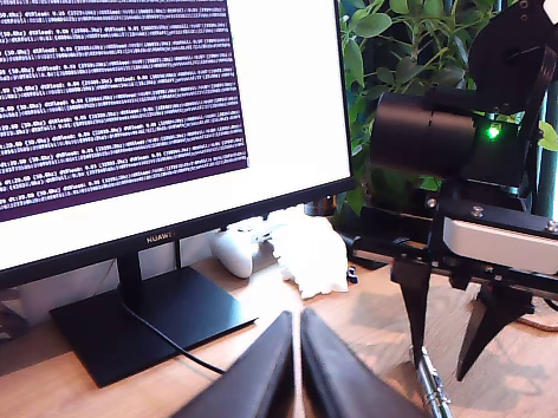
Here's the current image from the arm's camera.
A straight line from the point at column 530, row 74 to the pointer at pixel column 432, row 387 would be 26.8 cm long.
A straight line from the point at column 218, row 31 to the point at column 407, row 232 would be 41.9 cm long.
A straight line from the point at column 190, row 249 to the point at column 57, row 373 would be 26.7 cm long.
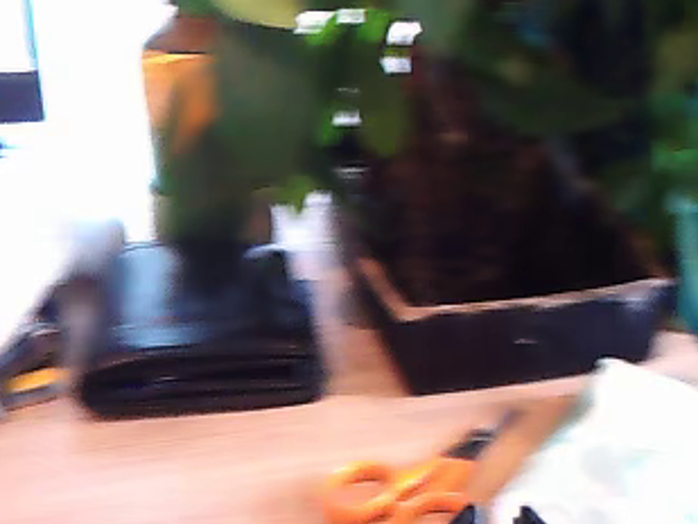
A straight line from the potted plant at pixel column 513, row 71 to the point at column 586, row 66 would be 4.4 cm long.
A straight line from the point at column 434, row 73 to the point at column 292, row 118 would be 8.9 cm long.
A straight line from the point at column 674, row 339 to the point at column 269, row 35 would be 22.7 cm long.
